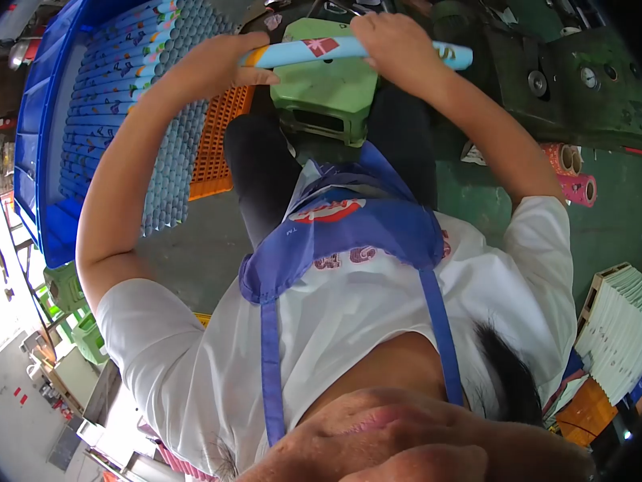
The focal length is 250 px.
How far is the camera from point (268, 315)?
0.669 feet

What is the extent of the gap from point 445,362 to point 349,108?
600mm

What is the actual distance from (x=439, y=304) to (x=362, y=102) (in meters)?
0.55

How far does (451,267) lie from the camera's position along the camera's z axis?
0.644 feet

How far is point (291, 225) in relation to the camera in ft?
0.91

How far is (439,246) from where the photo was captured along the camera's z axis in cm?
22.5

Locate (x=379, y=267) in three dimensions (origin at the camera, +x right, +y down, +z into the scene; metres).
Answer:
(0.058, 0.026, 0.238)

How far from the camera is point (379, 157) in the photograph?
1.751ft

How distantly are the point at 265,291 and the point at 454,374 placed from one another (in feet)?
0.59

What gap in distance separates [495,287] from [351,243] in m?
0.14

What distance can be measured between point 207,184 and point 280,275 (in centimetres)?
82.6

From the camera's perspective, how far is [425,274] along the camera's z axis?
0.21 meters

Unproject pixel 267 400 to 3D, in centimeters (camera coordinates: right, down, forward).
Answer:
(-3.8, 11.8, 15.2)

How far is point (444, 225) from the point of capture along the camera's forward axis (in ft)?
0.84

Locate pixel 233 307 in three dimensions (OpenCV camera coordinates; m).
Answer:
(-0.081, 0.061, 0.214)

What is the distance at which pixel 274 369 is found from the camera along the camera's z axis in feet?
0.55

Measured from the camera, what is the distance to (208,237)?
4.020 ft
